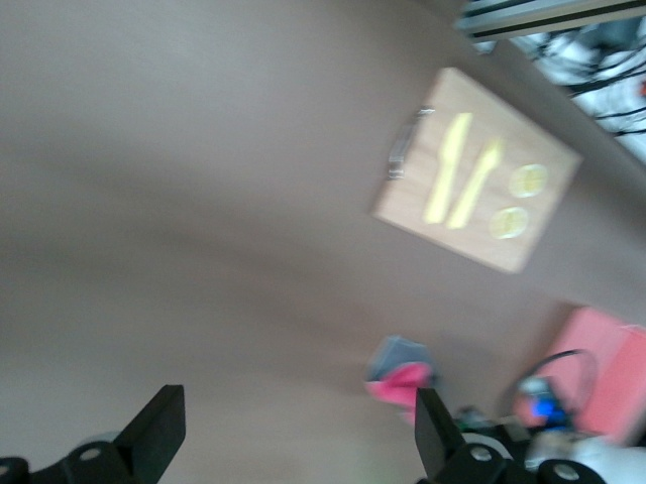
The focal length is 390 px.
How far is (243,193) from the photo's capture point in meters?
0.53

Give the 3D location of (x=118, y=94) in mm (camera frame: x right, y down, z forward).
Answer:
(-234, -172, 438)

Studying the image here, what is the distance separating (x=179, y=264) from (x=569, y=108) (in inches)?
26.86

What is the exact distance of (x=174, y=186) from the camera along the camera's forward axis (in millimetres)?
492

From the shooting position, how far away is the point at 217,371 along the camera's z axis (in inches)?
23.96

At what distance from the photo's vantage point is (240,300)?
1.901ft

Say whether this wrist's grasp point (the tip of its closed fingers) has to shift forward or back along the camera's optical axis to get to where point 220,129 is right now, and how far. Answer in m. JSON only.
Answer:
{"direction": "forward", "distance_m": 0.323}

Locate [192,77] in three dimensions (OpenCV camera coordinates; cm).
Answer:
(-15.7, -19.9, 45.6)

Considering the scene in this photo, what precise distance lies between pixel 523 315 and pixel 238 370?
58.5cm

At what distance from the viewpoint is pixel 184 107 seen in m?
0.47

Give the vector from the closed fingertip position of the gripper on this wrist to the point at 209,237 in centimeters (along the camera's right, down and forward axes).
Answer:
(-14.8, -7.4, 36.6)

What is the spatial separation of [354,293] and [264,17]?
16.27 inches

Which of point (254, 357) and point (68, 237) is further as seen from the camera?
point (254, 357)

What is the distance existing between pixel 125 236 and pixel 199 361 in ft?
0.72

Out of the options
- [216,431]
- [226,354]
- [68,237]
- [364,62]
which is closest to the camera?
[68,237]

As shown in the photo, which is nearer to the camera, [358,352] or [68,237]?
[68,237]

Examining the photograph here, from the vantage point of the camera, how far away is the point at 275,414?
67.8 centimetres

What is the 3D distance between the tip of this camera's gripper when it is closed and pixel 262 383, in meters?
0.52

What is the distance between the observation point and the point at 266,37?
1.537ft

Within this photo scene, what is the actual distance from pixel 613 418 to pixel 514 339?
0.42 meters

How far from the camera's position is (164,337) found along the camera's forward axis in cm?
55.8

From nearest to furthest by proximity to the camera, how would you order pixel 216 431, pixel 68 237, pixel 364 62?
pixel 68 237 → pixel 364 62 → pixel 216 431

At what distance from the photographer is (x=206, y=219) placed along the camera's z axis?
52.0cm

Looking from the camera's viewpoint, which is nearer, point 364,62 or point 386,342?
point 364,62

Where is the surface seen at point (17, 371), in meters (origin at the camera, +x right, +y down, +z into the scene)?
(-0.402, 0.163, 0.505)

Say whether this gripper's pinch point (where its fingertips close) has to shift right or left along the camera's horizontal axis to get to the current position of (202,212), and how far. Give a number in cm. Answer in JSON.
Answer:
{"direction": "left", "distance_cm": 15.3}

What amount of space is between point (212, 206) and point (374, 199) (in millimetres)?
239
